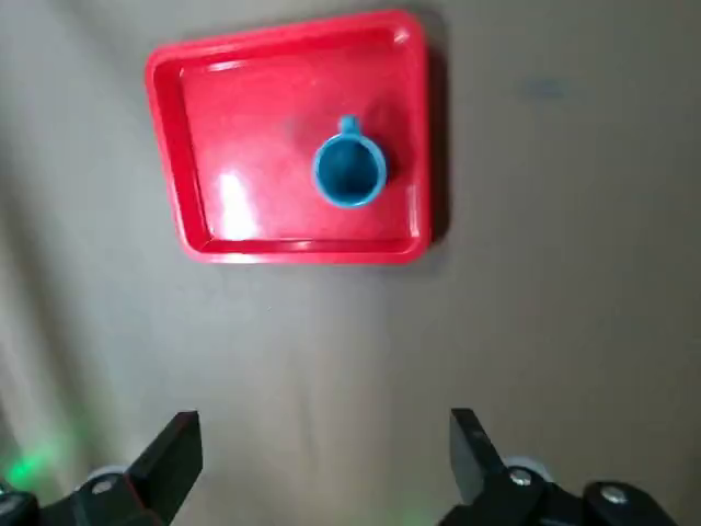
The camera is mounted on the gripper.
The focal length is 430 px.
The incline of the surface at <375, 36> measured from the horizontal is 70°.
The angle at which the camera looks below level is 66°.
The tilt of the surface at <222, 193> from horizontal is 1°.
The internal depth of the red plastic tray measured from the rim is 3.2 cm.
